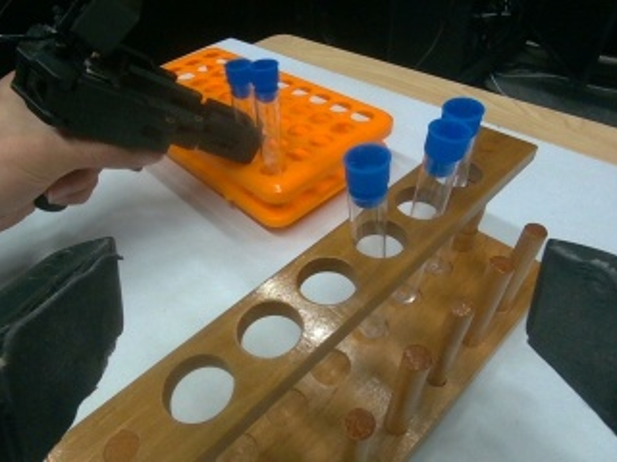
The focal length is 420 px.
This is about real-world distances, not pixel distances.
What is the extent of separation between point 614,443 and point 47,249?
1.168 feet

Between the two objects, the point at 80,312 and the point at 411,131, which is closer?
the point at 80,312

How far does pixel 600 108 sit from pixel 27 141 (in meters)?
1.904

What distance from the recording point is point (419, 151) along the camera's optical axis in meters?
0.368

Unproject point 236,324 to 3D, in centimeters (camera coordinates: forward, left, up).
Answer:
(14.6, 2.6, -3.3)

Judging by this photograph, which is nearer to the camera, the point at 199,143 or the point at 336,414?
the point at 336,414

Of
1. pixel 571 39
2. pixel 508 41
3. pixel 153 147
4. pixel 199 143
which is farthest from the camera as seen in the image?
pixel 508 41

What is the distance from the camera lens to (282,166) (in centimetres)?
27.1

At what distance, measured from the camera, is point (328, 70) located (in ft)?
1.779

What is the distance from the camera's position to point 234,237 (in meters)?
0.300

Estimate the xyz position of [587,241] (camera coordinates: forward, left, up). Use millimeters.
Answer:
(283, -180, -7)

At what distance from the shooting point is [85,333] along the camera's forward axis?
7.2 cm

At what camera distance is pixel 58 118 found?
20.1cm

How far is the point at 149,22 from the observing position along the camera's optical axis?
1128mm

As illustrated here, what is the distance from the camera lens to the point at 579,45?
4.829 ft

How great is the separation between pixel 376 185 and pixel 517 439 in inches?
5.56

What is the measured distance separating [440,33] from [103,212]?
1.440m
